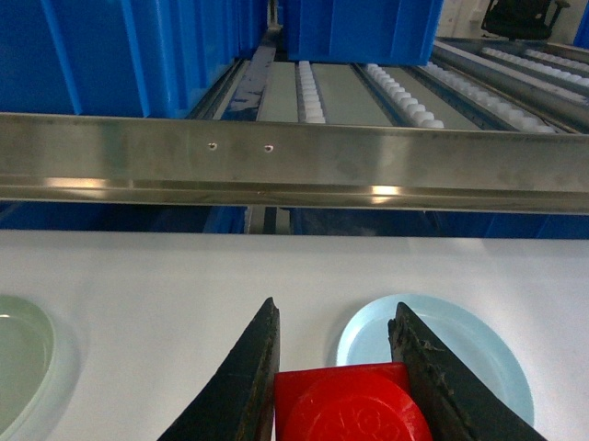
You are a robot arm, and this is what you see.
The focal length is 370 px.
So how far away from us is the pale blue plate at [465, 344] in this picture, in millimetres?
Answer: Looks like 396 millimetres.
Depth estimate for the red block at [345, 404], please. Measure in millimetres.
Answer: 70 millimetres or so.
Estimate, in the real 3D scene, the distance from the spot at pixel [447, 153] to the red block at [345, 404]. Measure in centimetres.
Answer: I'd say 37.7 centimetres.
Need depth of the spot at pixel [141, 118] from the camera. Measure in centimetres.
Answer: About 35.4 centimetres from the camera.
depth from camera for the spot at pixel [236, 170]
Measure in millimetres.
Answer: 394 millimetres.
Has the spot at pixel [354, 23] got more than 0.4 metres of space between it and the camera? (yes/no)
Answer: Yes.
